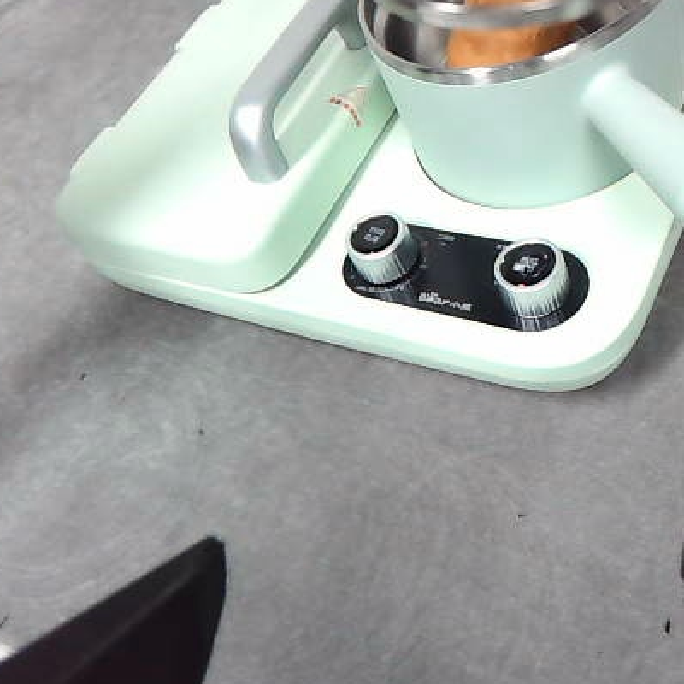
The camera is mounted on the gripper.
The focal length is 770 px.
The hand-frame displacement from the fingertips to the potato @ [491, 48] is 0.02 m to the right, 0.08 m up and 0.26 m forward.
